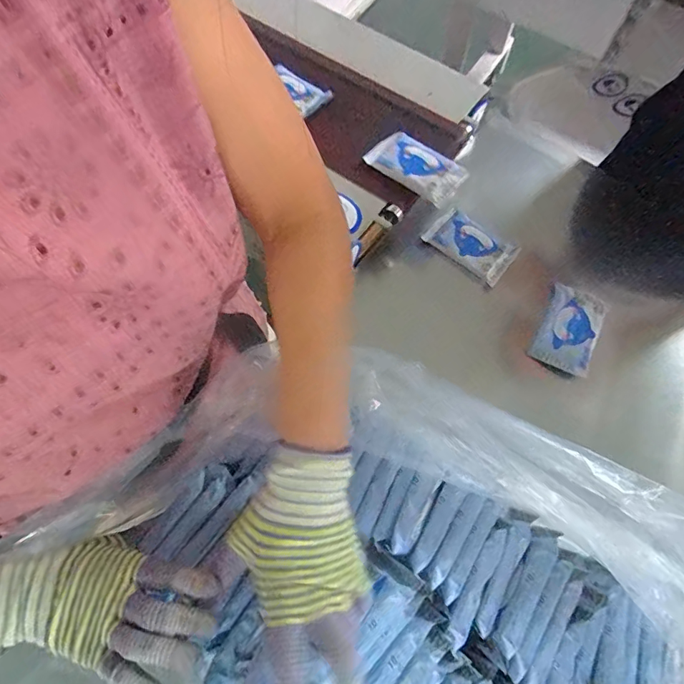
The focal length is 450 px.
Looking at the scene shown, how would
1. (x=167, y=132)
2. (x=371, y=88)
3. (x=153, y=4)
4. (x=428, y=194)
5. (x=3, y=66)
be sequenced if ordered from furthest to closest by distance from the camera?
(x=371, y=88), (x=428, y=194), (x=167, y=132), (x=153, y=4), (x=3, y=66)

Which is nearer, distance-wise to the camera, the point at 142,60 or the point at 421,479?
the point at 142,60

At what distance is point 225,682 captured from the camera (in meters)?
0.33

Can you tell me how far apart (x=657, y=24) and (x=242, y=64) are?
1.12m

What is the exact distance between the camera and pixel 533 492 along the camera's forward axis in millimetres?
421

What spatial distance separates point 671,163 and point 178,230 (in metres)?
0.86

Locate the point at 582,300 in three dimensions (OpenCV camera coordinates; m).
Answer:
(0.368, -0.064, 0.688)

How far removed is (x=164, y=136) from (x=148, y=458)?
11.15 inches

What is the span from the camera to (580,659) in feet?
1.35

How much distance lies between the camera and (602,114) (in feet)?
3.72

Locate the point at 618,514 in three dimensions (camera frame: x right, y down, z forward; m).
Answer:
(0.245, 0.153, 0.399)

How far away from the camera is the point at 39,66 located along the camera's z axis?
6.97 inches

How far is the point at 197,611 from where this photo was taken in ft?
1.05

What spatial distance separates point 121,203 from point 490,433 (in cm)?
35.6

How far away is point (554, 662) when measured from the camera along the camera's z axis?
15.93 inches

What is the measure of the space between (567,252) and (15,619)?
102.8cm

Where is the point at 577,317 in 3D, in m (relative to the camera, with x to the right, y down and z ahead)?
(0.351, -0.037, 0.670)

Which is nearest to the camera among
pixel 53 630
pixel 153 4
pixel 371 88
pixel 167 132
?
pixel 153 4

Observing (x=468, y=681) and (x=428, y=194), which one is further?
(x=428, y=194)

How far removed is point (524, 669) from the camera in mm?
404

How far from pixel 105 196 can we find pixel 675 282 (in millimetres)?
982

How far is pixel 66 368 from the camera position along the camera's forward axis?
238mm

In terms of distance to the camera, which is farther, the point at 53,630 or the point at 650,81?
the point at 650,81
